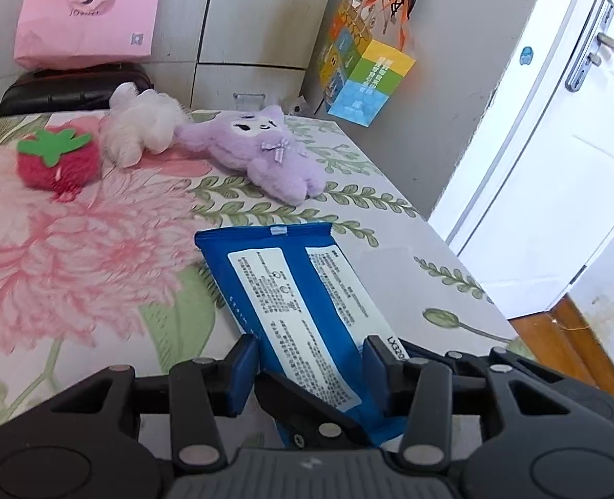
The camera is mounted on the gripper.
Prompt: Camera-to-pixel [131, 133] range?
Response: about 0.259 metres

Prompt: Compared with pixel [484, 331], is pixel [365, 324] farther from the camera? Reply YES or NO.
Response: NO

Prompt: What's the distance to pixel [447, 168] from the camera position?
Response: about 0.666 metres

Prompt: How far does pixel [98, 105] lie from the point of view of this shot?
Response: about 0.661 metres

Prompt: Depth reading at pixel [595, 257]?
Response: about 1.177 metres

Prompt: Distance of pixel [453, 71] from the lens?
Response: about 0.616 metres

